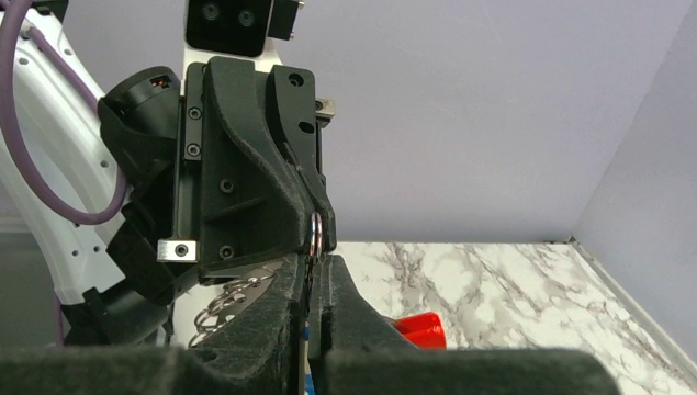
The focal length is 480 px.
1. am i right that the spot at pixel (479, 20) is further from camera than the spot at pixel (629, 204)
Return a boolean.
False
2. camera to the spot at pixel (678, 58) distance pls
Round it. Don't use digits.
Seventy-five centimetres
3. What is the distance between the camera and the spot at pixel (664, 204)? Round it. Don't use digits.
Seventy-seven centimetres
